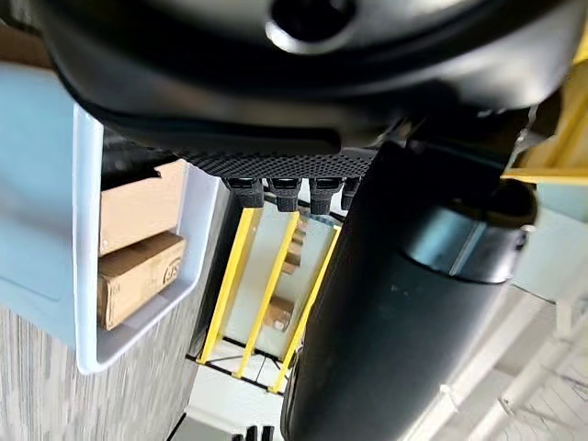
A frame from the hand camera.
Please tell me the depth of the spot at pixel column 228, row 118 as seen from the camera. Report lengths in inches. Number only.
2.4
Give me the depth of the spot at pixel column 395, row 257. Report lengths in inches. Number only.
2.3
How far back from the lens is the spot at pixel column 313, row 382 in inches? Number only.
3.0
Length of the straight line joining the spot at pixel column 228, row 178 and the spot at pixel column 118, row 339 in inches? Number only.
25.8
